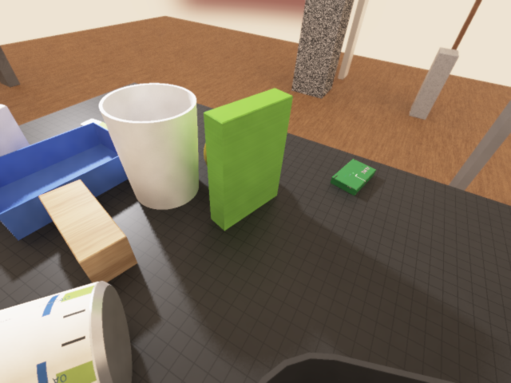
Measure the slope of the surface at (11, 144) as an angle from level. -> Approximately 90°
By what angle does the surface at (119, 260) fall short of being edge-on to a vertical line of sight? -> Approximately 0°
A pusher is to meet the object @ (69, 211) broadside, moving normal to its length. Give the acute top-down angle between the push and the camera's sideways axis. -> Approximately 49°
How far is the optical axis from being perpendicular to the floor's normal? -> Approximately 42°
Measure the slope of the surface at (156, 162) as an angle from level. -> Approximately 87°
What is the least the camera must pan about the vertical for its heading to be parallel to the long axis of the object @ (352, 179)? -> Approximately 39°
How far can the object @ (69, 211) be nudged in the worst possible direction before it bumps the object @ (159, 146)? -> Approximately 3.8 cm
